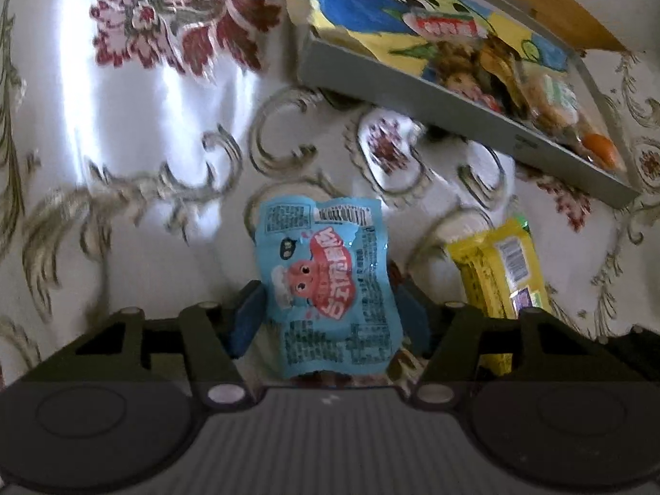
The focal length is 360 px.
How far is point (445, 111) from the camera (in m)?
0.221
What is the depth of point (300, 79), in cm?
21.9
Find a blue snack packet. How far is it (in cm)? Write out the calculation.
Position in the image: (322, 255)
Edge pixels: (315, 201), (341, 373)
Size in pixels = √((341 - 315)² + (373 - 201)²) = 174 px
Actual size ≈ 7.2 cm
Depth = focal length · actual size / size in pixels = 360 · 7.2 / 174 = 14.9 cm
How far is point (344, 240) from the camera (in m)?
0.147
